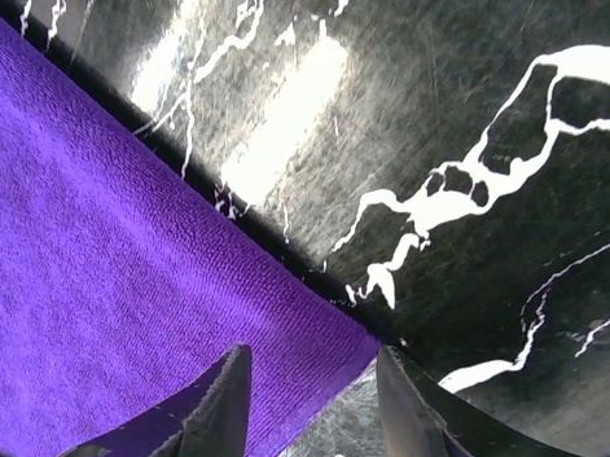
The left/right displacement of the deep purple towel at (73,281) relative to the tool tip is ninety-two millimetres left.
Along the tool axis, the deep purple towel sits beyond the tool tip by forty-six millimetres.
